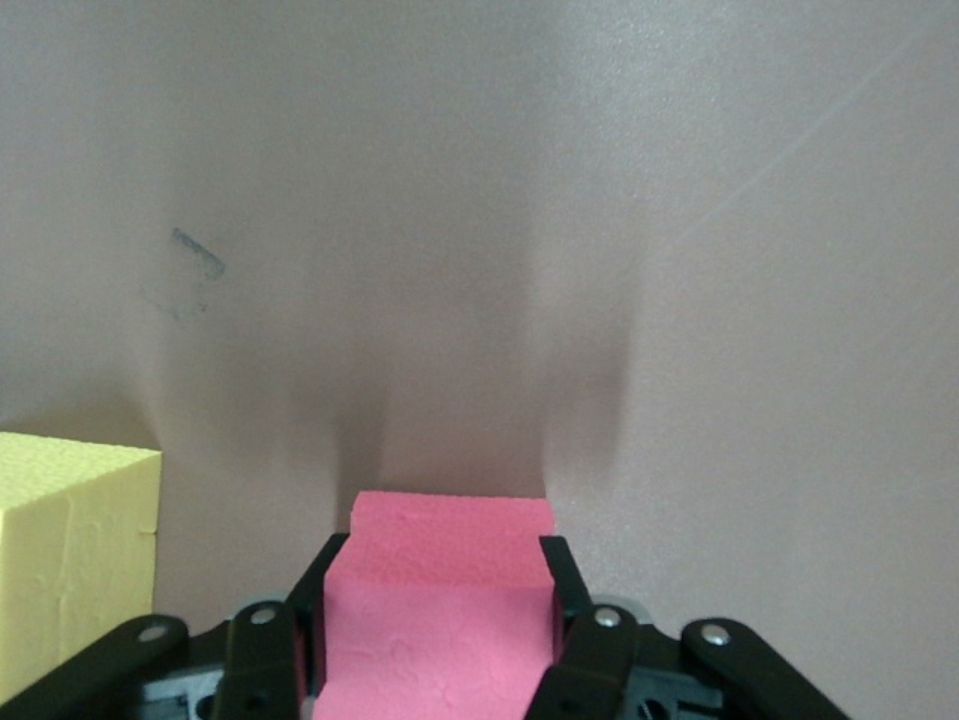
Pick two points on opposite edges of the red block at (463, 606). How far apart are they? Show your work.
True span ~ 4.9 cm
Opposite edges: (324, 606), (555, 606)
Span in the image = 555 - 324 = 231 px
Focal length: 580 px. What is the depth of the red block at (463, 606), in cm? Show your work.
Depth = focal length * true span / span in the image = 580 * 4.9 / 231 = 12.3 cm
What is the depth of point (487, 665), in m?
0.125
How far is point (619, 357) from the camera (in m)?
0.179
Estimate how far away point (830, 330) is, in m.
0.177
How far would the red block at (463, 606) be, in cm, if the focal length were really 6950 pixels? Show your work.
Depth = focal length * true span / span in the image = 6950 * 4.9 / 231 = 147.4 cm
